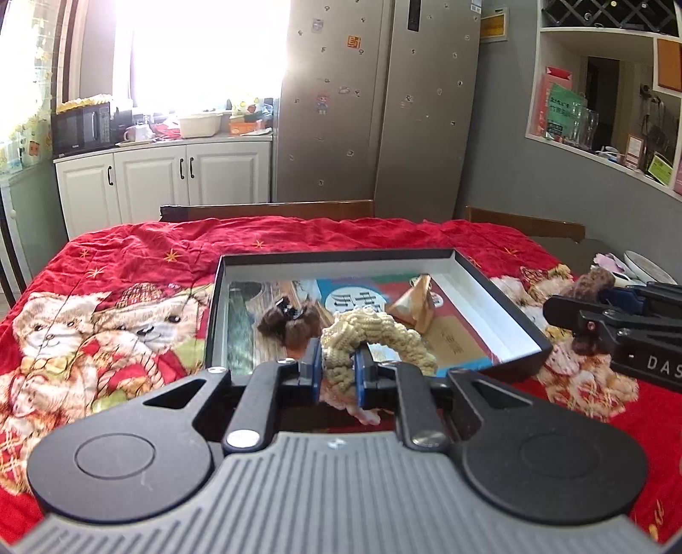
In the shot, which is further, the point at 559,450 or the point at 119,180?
the point at 119,180

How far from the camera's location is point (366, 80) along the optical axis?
118.1 cm

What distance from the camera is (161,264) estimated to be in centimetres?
40.0

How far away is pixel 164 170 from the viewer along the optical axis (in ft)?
4.879

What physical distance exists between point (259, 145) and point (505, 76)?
51.37 inches

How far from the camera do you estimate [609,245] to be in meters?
0.769

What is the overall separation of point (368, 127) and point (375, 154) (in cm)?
12.9

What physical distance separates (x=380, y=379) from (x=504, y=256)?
0.513m

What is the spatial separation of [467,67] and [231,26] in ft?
4.861

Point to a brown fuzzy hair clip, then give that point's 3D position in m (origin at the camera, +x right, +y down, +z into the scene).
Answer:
(290, 326), at (-0.043, 0.050, 0.280)

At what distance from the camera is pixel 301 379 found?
10.1cm

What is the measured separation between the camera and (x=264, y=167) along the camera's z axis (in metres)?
1.616

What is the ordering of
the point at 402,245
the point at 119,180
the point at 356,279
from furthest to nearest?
the point at 119,180 > the point at 402,245 > the point at 356,279

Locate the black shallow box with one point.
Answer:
(336, 255)

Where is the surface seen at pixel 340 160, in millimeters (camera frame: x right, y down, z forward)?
(12, -486, 1341)

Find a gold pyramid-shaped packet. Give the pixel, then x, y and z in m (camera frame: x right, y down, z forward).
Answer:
(415, 307), at (0.082, 0.038, 0.323)

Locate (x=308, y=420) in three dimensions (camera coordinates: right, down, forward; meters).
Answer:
(-0.021, 0.109, 0.212)

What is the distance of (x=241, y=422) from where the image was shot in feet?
0.213

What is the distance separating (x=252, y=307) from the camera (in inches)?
13.35

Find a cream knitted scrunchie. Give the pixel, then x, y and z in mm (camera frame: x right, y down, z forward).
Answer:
(375, 330), at (18, 29, 152)

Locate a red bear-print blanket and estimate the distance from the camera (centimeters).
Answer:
(128, 272), 37.4 centimeters

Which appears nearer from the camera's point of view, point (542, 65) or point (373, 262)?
point (373, 262)
